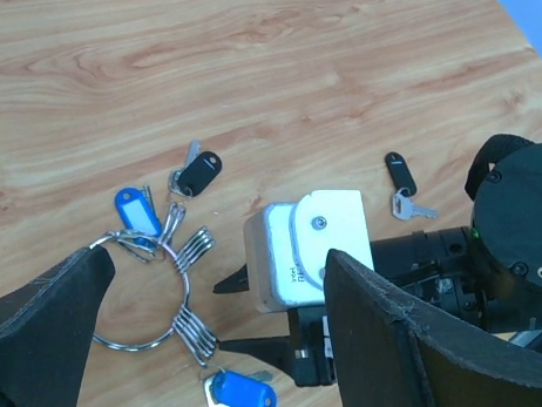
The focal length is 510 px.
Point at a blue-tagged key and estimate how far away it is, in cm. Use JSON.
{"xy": [238, 392], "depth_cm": 34.5}
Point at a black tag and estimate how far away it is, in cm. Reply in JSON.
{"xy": [197, 175], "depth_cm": 40.6}
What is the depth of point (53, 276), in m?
0.12
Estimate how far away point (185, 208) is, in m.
0.39
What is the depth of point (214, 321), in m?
0.37
